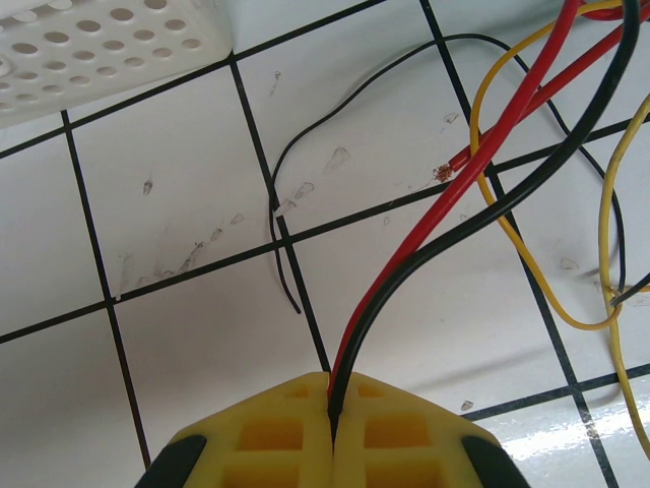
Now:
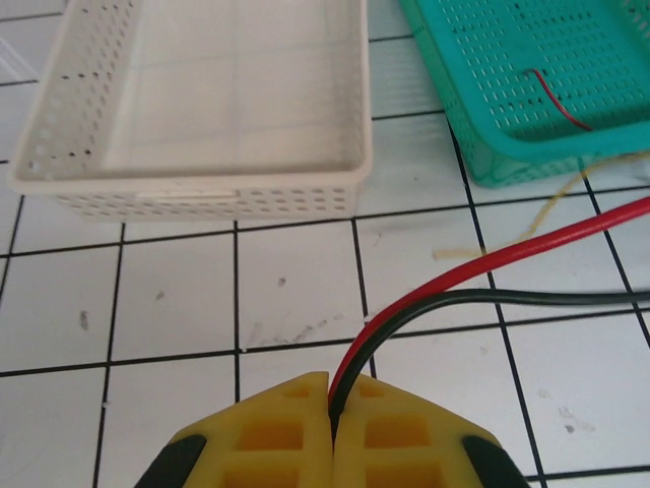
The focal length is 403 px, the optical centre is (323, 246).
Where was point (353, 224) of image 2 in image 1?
[234, 68]
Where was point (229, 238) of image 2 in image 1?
[60, 139]
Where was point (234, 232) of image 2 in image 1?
[66, 130]
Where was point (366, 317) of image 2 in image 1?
[277, 210]
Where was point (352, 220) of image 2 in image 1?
[231, 62]
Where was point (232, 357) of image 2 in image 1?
[104, 311]
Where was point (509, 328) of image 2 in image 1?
[502, 176]
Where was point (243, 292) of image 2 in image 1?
[98, 215]
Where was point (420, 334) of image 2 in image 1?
[363, 217]
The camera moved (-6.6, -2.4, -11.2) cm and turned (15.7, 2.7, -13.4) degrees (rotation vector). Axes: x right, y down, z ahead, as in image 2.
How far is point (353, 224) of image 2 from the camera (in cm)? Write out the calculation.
In image 1: (234, 68)
Lens distortion: small
Corrected for the turn = (234, 68) rotated by (-15.7, -2.7, 13.4) degrees = (250, 170)
Parallax in x = 250 - 353 = -103 px
Pixels from centre = 250 - 323 = -73 px
Depth = (focal length * move right - pixels from centre * move ahead) / parallax = (403 * (-6.6) - (-73) * (-11.2)) / (-103) = (-2659.8 - 817.6) / (-103) = -3477.4 / (-103) = 33.8 cm
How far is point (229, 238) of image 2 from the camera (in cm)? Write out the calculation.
In image 1: (60, 139)
Lens distortion: small
Corrected for the turn = (60, 139) rotated by (-15.7, -2.7, 13.4) degrees = (66, 191)
Parallax in x = 66 - 229 = -163 px
Pixels from centre = 66 - 323 = -257 px
Depth = (focal length * move right - pixels from centre * move ahead) / parallax = (403 * (-6.6) - (-257) * (-11.2)) / (-163) = (-2659.8 - 2878.4) / (-163) = -5538.2 / (-163) = 34.0 cm
